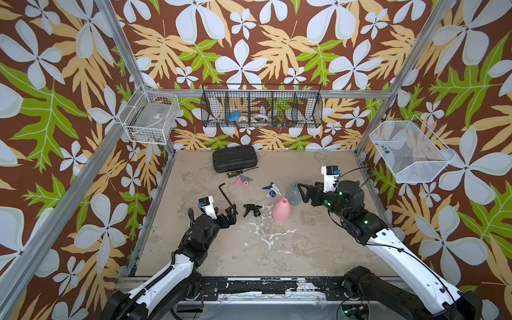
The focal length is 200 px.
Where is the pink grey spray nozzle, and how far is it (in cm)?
(246, 180), 106.8 cm
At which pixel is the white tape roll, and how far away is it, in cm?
(261, 117), 100.6 cm
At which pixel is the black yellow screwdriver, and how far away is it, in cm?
(234, 173), 109.7 cm
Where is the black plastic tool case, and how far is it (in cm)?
(237, 158), 111.4 cm
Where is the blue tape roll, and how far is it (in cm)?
(234, 116), 96.9 cm
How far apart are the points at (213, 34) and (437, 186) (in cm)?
102.7
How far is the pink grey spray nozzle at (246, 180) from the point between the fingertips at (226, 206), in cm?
25.7
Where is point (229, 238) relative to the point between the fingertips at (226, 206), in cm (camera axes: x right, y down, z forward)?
0.4, 15.8, 6.3
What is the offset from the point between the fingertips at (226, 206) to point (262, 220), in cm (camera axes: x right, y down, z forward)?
15.8, 8.2, 9.8
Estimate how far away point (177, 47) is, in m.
0.808
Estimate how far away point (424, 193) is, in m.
0.774
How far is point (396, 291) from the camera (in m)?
0.544
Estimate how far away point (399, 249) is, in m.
0.476
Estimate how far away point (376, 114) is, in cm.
105.4
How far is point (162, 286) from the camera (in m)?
0.491
